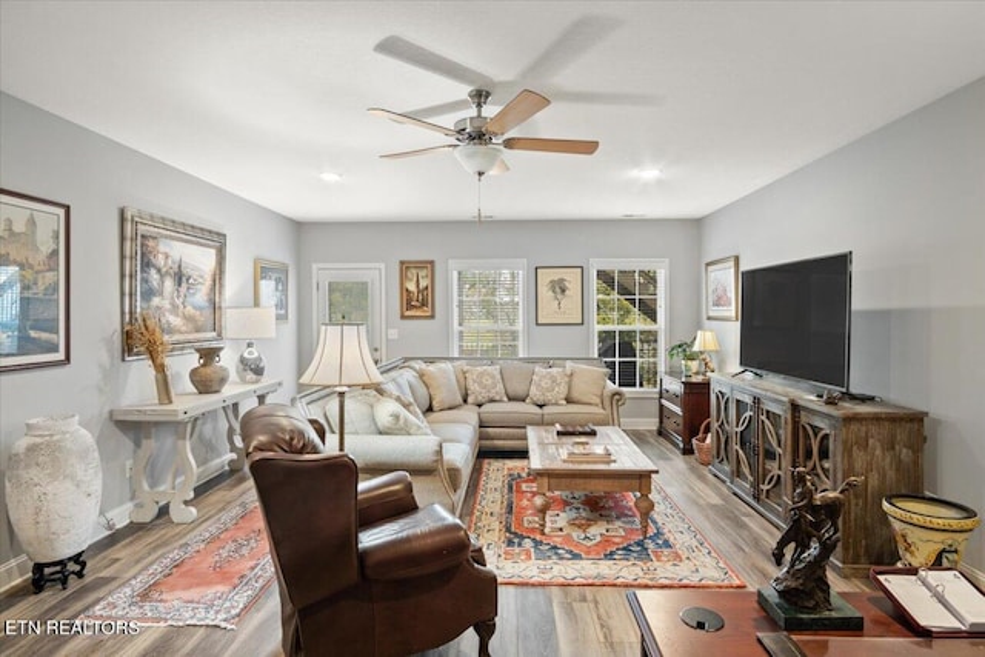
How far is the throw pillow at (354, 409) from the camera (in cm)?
332.0
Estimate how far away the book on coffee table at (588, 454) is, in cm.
342.2
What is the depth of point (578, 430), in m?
4.199
